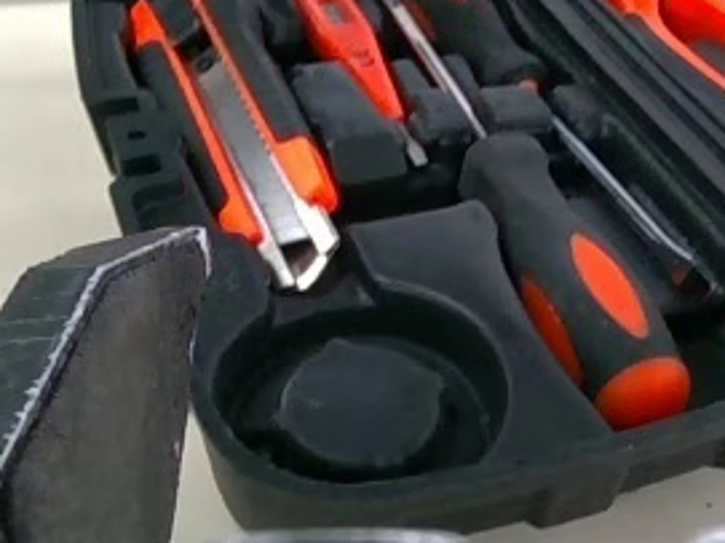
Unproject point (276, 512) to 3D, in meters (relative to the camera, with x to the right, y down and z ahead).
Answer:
(-0.015, 0.044, 0.199)

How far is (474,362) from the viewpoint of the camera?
227 millimetres

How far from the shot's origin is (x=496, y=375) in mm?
221

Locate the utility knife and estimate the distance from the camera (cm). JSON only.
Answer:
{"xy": [242, 108], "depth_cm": 28.4}

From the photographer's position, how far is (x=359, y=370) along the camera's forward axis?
0.744 feet

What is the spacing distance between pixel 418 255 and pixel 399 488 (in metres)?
0.07

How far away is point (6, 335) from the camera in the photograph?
0.07m

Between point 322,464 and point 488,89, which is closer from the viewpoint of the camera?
point 322,464

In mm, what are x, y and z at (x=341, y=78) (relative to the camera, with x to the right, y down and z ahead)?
(-5, -55, 301)

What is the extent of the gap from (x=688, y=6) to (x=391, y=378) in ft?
0.62

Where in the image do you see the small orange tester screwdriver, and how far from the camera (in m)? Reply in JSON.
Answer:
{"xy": [325, 9], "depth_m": 0.330}

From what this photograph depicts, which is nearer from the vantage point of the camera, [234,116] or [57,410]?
[57,410]

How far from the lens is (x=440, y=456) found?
212 mm

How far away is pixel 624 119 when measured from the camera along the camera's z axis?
289mm

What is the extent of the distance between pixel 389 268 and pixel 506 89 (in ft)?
0.28

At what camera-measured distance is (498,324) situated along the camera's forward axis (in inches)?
9.05

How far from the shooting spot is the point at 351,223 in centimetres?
25.5

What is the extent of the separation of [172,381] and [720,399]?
0.526ft

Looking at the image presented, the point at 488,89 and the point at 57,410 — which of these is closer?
the point at 57,410
